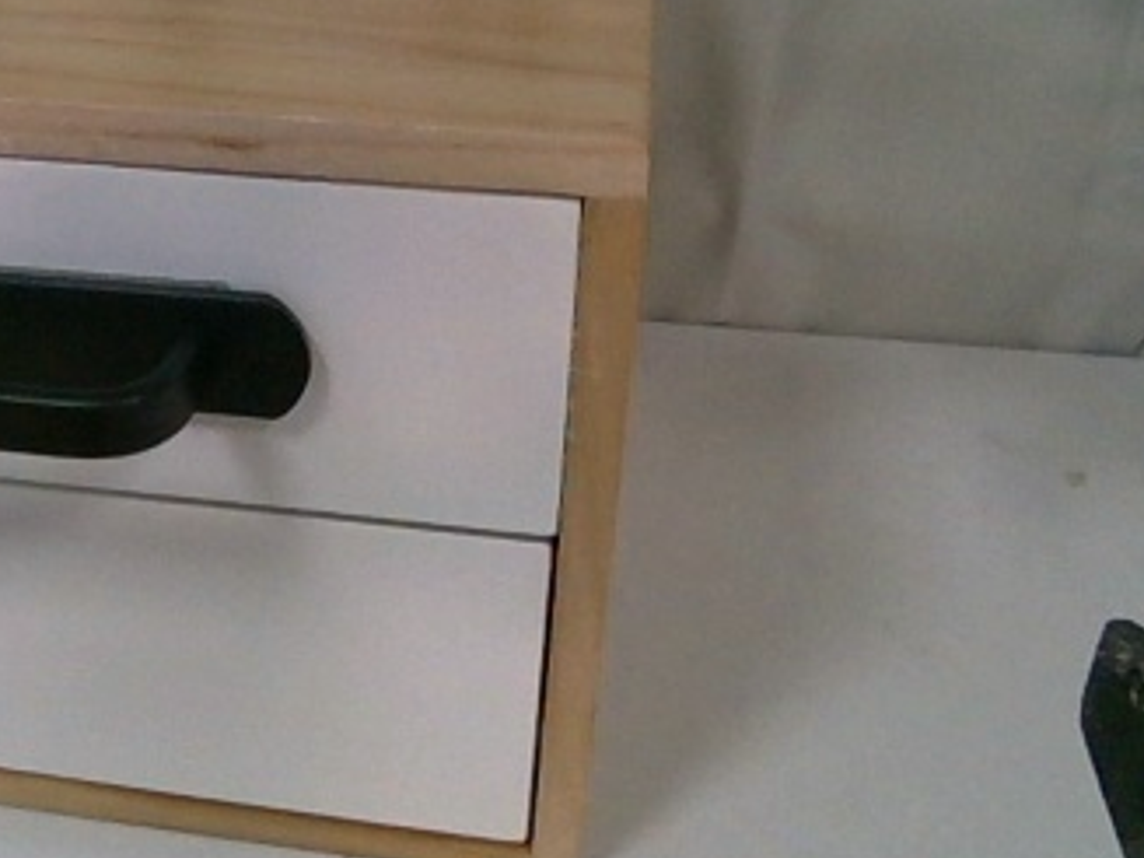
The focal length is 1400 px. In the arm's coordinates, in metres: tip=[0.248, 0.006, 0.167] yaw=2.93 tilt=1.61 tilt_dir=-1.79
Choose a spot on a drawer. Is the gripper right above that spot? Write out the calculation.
Drawer: pixel (425, 341)
Spot straight below the gripper: below the picture
Gap right in the picture ≈ 0.002 m
Gap up in the picture ≈ 0.168 m
Picture right, in the arm's axes = (cos(yaw), sin(yaw)) = (cos(2.93), sin(2.93)) = (-0.978, 0.210)
Picture up, in the arm's axes = (-sin(yaw), cos(yaw)) = (-0.210, -0.978)
Move = gap right · picture right + gap up · picture up = 0.002 · (-0.978, 0.210) + 0.168 · (-0.210, -0.978) = (-0.037, -0.164) m
New position = tip + move = (0.248, 0.006) + (-0.037, -0.164) = (0.211, -0.158) m
Length of the move = √((-0.037)² + (-0.164)²) = 0.168 m
Lined up (within 0.02 m)? 0.168 ≥ 0.02, so no
